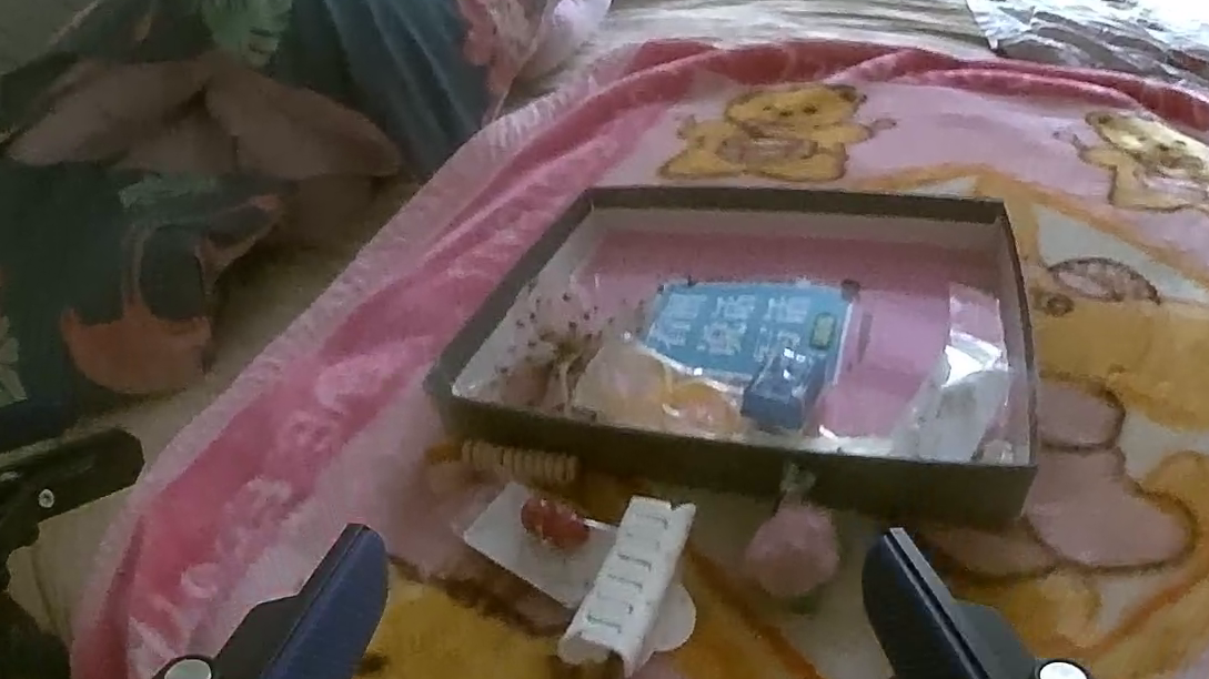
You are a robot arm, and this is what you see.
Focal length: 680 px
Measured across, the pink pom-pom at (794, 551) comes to 3.9 cm.
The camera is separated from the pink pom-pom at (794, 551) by 24.7 cm.
